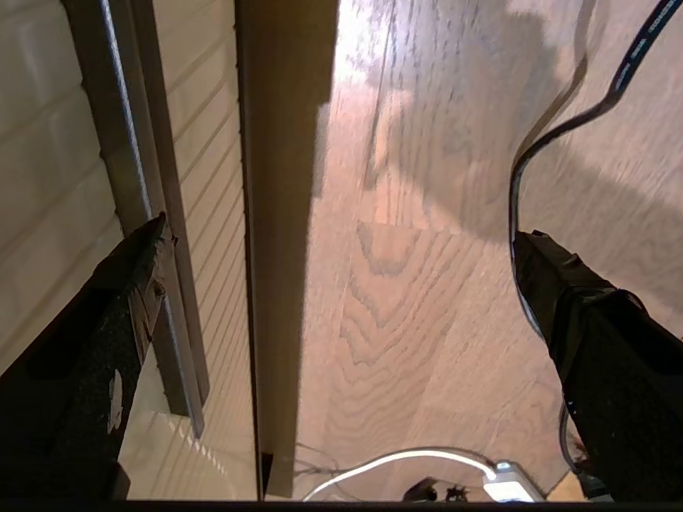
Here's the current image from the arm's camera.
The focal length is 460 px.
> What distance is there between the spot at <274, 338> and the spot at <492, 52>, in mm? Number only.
399
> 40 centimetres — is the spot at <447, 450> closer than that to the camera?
Nope.
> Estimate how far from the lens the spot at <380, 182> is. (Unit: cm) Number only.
43.7
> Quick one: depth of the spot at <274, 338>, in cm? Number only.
59.3
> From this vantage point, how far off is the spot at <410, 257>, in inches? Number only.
19.2
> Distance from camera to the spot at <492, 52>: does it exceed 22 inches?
Nope.
